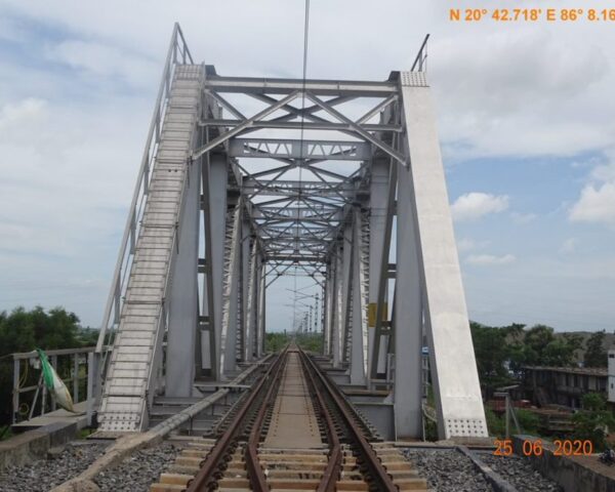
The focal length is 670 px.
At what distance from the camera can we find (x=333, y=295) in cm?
3825

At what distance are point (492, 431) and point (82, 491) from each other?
24.0 meters

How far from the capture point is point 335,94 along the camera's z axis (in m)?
13.9

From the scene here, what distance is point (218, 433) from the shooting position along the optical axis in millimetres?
8547

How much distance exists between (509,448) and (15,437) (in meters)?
5.23

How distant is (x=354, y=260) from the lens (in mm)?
23250

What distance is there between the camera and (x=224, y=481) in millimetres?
5680

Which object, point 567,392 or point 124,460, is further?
point 567,392

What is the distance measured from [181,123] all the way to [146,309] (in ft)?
13.1

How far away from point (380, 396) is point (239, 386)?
3.50m

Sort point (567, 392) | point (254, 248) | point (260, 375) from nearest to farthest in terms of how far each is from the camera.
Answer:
point (260, 375)
point (254, 248)
point (567, 392)

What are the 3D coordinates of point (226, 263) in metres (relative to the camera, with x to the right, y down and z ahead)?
(-2.87, 0.63, 23.64)

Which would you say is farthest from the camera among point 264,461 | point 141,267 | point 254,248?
point 254,248

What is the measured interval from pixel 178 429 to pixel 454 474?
171 inches

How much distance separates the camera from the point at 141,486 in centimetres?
568

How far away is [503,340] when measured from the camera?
53.4m

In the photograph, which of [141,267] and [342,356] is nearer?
[141,267]

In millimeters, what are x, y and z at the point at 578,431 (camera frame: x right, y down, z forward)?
(13252, 9043, 32781)

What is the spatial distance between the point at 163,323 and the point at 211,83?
5.76 m

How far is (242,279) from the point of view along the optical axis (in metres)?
27.6

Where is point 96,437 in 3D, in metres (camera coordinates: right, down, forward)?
(-2.55, 2.32, 8.13)

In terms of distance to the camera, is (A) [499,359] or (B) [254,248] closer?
(B) [254,248]

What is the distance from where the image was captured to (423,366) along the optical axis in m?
13.0
